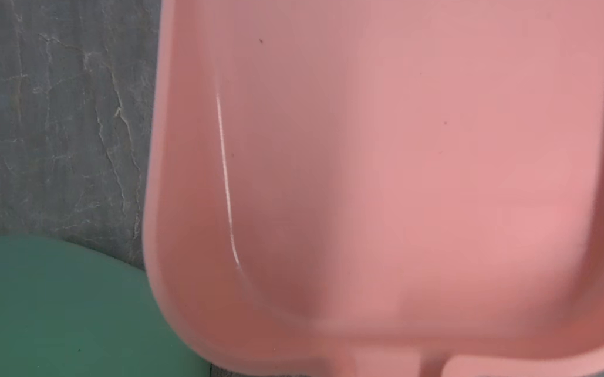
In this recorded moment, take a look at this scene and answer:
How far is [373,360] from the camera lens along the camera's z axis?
0.282ft

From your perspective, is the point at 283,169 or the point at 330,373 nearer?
the point at 330,373

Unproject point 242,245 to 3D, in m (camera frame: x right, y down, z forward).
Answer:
(-0.018, 0.018, 0.135)

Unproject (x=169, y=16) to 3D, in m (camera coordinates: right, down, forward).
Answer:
(-0.036, -0.046, 0.135)

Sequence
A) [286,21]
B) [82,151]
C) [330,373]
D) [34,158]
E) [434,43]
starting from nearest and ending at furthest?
[330,373] → [434,43] → [286,21] → [82,151] → [34,158]

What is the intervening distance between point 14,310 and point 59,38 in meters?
0.202

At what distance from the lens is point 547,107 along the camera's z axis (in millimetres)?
99

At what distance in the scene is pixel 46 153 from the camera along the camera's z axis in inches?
13.23

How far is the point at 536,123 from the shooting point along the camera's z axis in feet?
0.327

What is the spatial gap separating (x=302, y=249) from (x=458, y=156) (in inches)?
2.17

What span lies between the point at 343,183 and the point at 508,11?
65 millimetres

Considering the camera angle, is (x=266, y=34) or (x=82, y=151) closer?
(x=266, y=34)

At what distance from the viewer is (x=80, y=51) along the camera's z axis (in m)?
0.315

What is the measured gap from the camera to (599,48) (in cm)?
9.5

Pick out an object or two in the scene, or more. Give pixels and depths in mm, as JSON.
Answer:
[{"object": "pink dustpan", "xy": [419, 132], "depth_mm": 113}]

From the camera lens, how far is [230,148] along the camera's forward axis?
139mm

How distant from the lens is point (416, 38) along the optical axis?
0.116 m

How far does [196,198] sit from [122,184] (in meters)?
0.190
